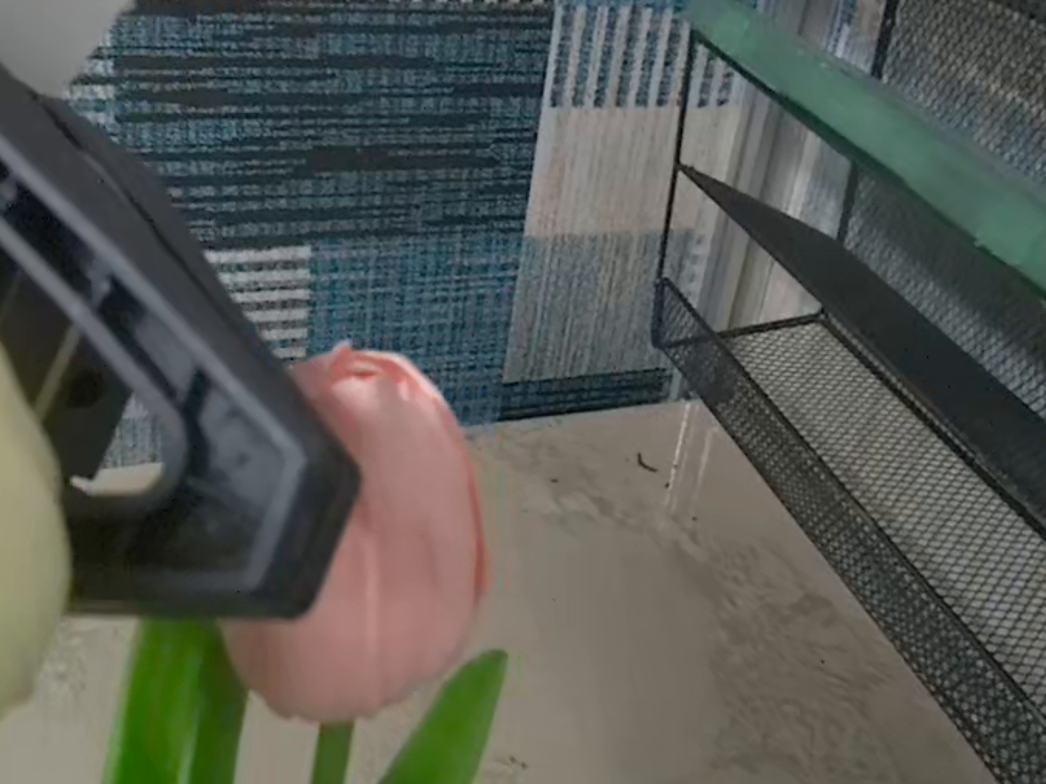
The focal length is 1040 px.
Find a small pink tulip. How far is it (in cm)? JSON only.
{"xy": [382, 627], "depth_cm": 11.2}
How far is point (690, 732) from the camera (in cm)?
49.7
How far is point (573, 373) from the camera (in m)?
0.761
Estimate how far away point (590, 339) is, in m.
0.753
